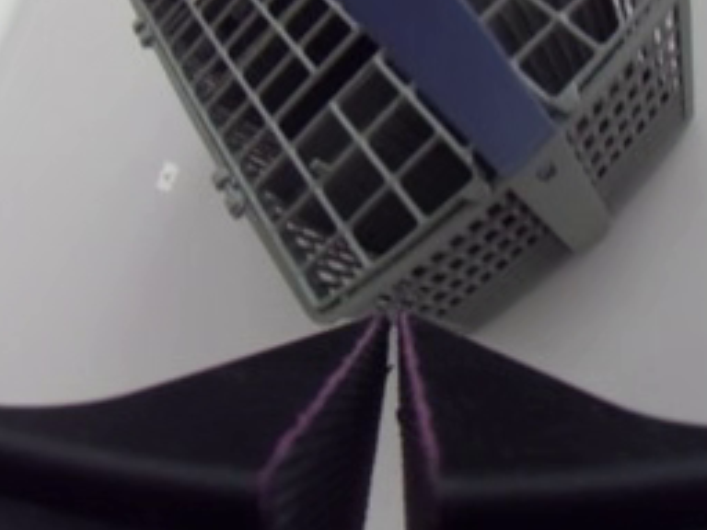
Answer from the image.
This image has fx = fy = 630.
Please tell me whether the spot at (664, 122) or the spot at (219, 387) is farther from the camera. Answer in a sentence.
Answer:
Between the spot at (664, 122) and the spot at (219, 387), the one lying at greater depth is the spot at (664, 122).
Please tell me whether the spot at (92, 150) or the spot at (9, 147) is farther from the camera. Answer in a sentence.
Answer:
Between the spot at (92, 150) and the spot at (9, 147), the one lying at greater depth is the spot at (9, 147).
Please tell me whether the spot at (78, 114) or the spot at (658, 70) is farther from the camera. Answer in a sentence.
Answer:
Between the spot at (78, 114) and the spot at (658, 70), the one lying at greater depth is the spot at (78, 114).
